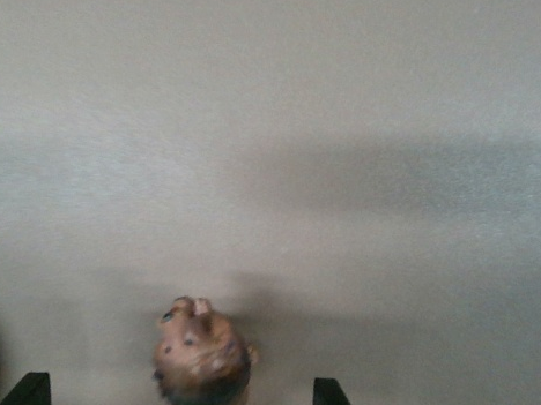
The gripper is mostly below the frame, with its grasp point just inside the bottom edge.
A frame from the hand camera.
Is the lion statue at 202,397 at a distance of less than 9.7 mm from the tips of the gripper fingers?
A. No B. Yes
A. No
